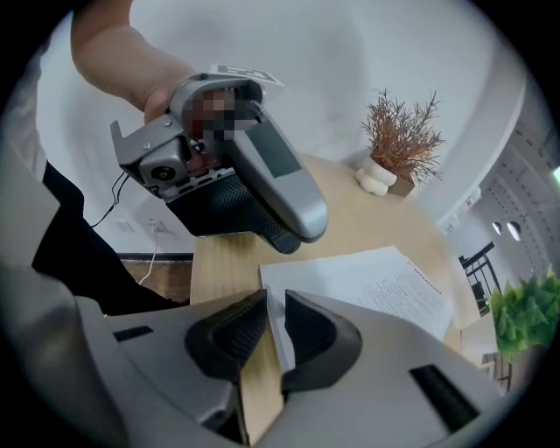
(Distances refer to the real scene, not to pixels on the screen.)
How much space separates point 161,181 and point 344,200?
0.296 m

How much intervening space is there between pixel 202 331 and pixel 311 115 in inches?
18.35

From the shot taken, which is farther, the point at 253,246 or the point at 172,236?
the point at 172,236

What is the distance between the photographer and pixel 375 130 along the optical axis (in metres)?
0.237

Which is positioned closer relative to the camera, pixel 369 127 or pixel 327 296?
pixel 327 296

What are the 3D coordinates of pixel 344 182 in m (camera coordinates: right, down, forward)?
(0.180, -0.116, 0.324)

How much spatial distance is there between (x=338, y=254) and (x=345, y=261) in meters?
0.013

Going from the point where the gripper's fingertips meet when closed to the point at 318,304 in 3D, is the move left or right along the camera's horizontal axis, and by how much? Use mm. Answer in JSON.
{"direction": "right", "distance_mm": 29}

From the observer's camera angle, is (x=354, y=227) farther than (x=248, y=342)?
Yes

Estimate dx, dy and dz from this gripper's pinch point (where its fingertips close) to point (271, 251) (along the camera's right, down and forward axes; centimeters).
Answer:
(0.1, -2.4, 3.9)

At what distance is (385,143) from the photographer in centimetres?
23.2

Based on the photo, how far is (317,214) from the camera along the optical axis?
0.085 m

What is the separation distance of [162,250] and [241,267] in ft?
2.542

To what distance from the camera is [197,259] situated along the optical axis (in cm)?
11.9

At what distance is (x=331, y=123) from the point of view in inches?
13.17

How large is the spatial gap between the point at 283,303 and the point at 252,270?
0.042 metres

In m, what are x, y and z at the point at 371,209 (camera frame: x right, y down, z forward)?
(0.218, -0.038, 0.269)

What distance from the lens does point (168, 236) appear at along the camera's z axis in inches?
21.28

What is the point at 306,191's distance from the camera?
0.084m

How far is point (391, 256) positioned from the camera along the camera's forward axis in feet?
0.594

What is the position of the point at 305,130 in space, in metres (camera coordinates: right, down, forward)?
(0.085, -0.285, 0.343)

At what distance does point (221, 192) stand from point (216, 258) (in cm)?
6.6

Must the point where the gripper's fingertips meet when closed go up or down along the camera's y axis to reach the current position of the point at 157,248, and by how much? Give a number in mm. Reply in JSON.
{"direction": "down", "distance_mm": 69}

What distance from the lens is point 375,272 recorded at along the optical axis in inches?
5.96

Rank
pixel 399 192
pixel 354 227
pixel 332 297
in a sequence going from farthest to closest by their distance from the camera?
pixel 399 192 → pixel 354 227 → pixel 332 297

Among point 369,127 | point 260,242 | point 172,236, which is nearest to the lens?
point 260,242

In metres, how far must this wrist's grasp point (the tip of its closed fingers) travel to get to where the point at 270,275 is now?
0.020
